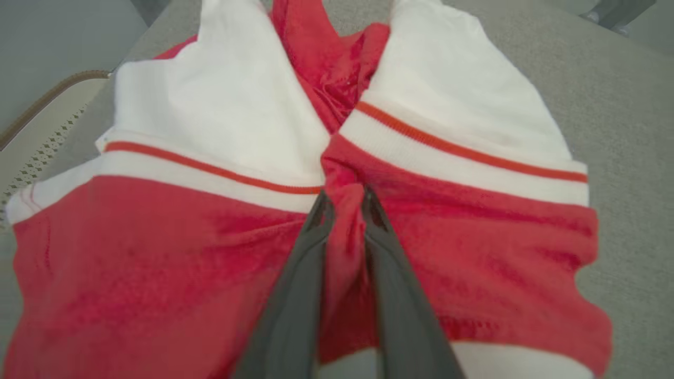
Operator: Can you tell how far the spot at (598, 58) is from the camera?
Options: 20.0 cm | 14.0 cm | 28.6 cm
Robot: 20.0 cm
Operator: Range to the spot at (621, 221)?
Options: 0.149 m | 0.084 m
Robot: 0.149 m
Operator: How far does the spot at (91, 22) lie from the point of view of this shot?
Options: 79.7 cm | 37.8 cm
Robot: 37.8 cm
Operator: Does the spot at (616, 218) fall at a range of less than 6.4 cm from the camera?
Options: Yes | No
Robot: No
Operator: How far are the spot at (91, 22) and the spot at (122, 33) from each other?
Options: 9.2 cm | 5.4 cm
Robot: 5.4 cm
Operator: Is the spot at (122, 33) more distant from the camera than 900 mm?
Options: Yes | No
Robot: No
